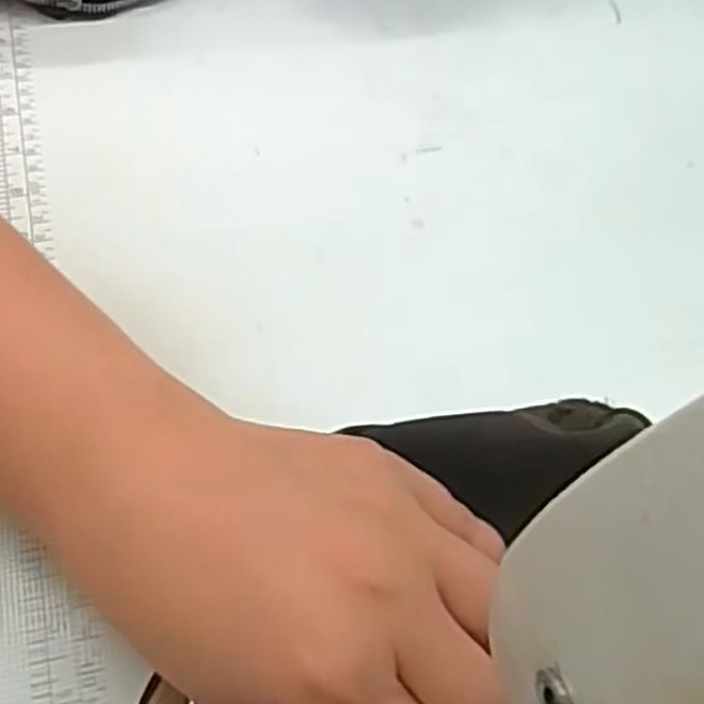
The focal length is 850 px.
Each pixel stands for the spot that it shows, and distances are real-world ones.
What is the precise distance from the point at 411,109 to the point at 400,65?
0.100 ft

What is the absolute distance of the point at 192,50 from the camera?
0.405m

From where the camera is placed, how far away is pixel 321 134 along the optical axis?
0.384 metres

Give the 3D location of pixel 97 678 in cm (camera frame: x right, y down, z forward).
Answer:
(-7.9, 9.8, 26.4)

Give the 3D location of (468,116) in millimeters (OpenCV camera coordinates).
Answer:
(56, -119, 423)

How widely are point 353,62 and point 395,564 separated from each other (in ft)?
0.903

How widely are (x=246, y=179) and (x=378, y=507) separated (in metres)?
0.192

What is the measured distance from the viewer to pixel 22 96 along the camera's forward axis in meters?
0.377

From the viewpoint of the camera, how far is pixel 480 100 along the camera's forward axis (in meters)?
0.431

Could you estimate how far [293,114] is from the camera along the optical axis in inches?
15.19

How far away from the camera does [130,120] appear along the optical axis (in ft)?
1.238

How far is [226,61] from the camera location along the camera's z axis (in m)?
0.402

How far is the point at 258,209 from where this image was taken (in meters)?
0.369

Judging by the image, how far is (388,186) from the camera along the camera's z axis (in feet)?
1.256

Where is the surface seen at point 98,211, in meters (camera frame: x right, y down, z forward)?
(-0.112, -0.063, 0.356)
